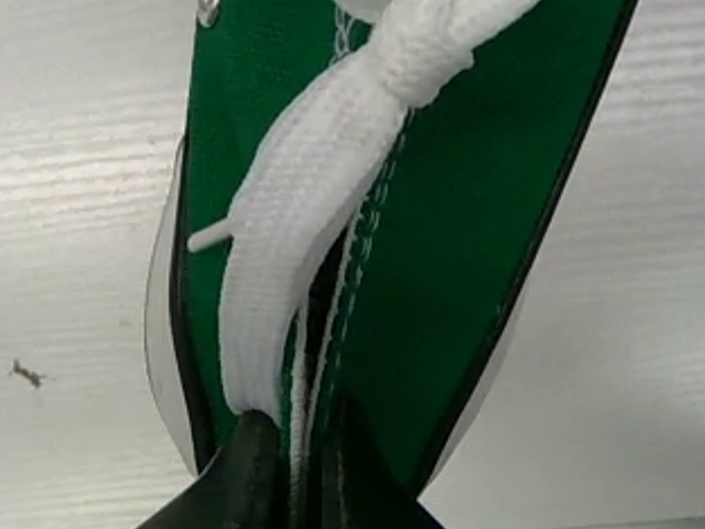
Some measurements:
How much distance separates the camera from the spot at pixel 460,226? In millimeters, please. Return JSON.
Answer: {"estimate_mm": 138}
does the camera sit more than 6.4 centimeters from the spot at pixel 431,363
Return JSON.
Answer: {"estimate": true}
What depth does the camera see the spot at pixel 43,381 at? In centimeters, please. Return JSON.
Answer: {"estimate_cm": 30.5}
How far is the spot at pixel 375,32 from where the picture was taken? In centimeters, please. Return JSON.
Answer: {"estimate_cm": 11.9}
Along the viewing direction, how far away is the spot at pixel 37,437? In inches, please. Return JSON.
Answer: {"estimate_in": 12.1}
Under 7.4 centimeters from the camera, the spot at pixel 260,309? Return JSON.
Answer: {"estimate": false}
